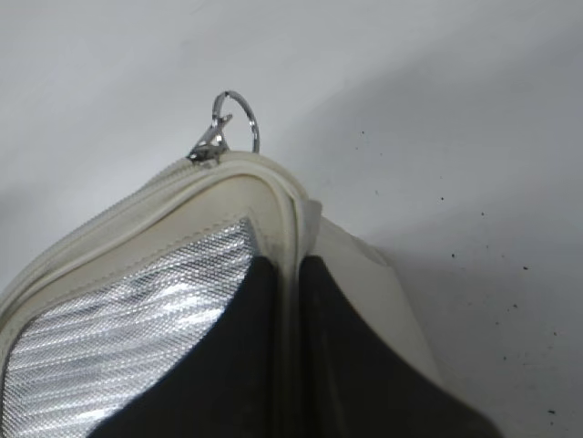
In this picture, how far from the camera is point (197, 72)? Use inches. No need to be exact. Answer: 14
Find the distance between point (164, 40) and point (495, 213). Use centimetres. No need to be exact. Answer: 31
